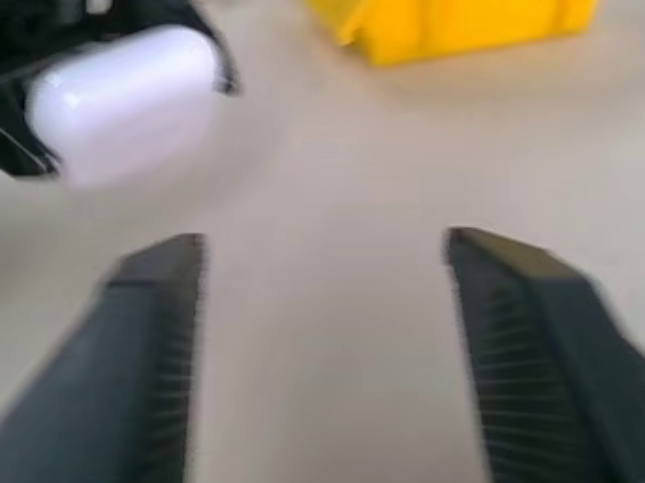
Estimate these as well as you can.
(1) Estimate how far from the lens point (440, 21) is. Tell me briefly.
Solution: Somewhere near 405 mm.
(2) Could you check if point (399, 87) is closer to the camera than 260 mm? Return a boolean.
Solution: False
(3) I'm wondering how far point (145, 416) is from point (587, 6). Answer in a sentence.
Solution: It's about 439 mm.
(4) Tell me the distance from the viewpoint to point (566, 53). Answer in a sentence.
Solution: The camera is 430 mm from point (566, 53).
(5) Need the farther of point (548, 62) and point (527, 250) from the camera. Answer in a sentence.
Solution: Point (548, 62) is further away.
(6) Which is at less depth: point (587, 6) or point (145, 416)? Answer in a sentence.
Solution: Point (145, 416) is the nearer one.
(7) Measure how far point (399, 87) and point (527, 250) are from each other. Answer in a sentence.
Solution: I get 322 mm.
